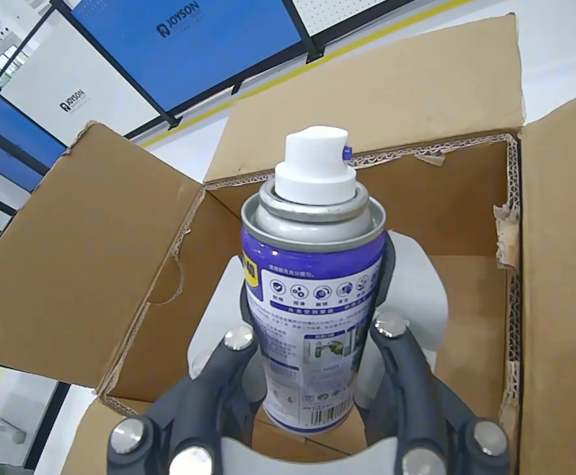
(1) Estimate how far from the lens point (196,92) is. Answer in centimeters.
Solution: About 263.1 centimeters.
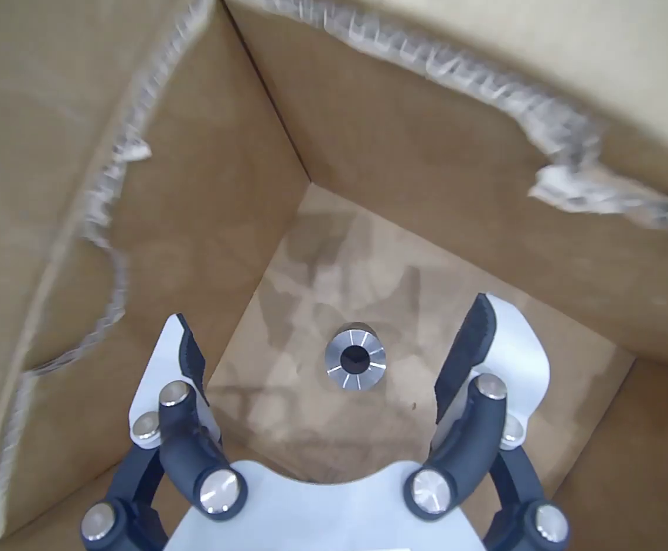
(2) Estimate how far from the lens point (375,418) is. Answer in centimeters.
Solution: About 22.6 centimeters.
